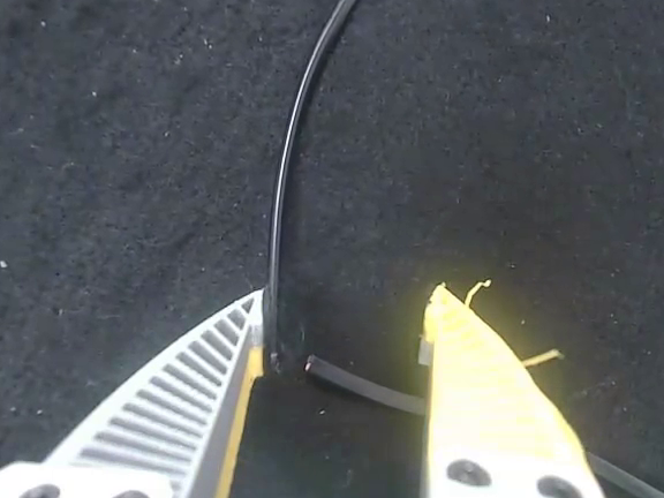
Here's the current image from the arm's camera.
<question>Tell me how far into the scene point [5, 389] sits, measured from the camera.</question>
<answer>128 millimeters</answer>
<question>How far is point [206, 458] from where the picture was taken?</question>
<answer>86 millimeters</answer>
<question>Depth estimate for point [287, 324], please.</question>
<answer>146 millimeters</answer>
<question>Which one is more in the foreground, point [344, 96] or point [431, 329]?</question>
<answer>point [431, 329]</answer>
<question>Please tell me the depth of point [179, 84] as seen from the camera.</question>
<answer>143 millimeters</answer>
